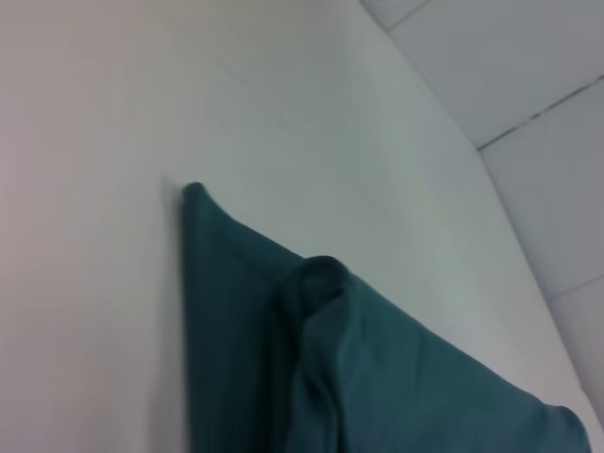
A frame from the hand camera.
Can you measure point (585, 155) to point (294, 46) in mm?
roughly 801 mm
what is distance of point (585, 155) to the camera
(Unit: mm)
roughly 1143 mm
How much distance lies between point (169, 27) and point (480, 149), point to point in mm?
roughly 1052 mm
